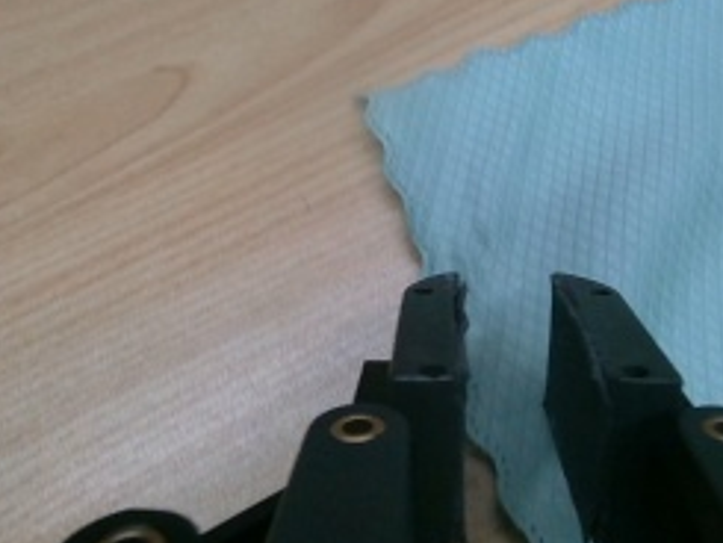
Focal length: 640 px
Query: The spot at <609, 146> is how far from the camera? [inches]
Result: Approx. 5.2 inches
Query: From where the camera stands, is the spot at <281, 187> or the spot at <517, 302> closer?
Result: The spot at <517, 302>
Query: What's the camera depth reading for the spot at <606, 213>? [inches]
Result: Approx. 4.9 inches
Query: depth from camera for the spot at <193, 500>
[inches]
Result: Approx. 4.3 inches
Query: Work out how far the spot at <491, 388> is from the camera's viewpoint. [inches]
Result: Approx. 3.7 inches
